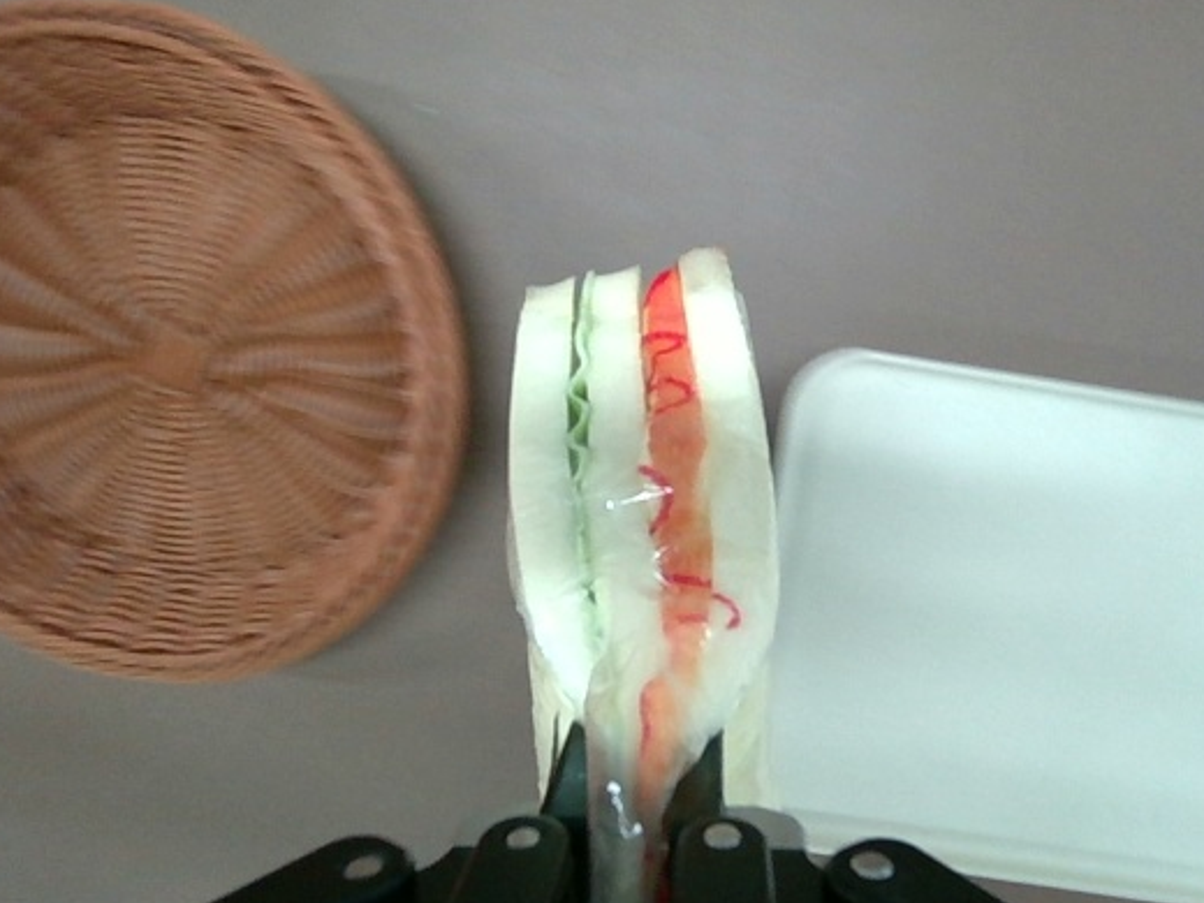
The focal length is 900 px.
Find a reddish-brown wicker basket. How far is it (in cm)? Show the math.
Pixel: (218, 348)
Endpoints: (217, 26), (217, 677)
Size in pixels = 677 − 26 = 651 px
Real size ≈ 28.0 cm
Depth = focal length × real size / size in pixels = 900 × 28.0 / 651 = 38.7 cm
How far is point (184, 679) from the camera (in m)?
0.417
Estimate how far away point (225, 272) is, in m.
0.414
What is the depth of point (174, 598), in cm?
43.8
